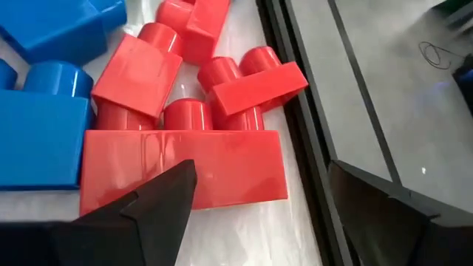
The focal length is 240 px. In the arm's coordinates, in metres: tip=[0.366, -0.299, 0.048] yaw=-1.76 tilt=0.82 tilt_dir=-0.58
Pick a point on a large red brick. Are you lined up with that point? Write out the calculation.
Large red brick: pixel (229, 170)
Where the gripper would land, going straight down: (241, 181)
Error right in the image ≈ -0.007 m
Error up in the image ≈ 0.005 m
Image right, in the arm's axes = (cos(yaw), sin(yaw)) = (cos(-1.76), sin(-1.76)) = (-0.188, -0.982)
Image up, in the arm's axes = (-sin(yaw), cos(yaw)) = (0.982, -0.188)
Move = error right × image right + error up × image up = -0.007 × (-0.188, -0.982) + 0.005 × (0.982, -0.188) = (0.006, 0.006) m
New position = tip + move = (0.366, -0.299) + (0.006, 0.006) = (0.372, -0.293) m
Distance to move = √(0.006² + 0.006²) = 0.008 m
Lined up (within 0.02 m)? 0.008 < 0.02, so yes
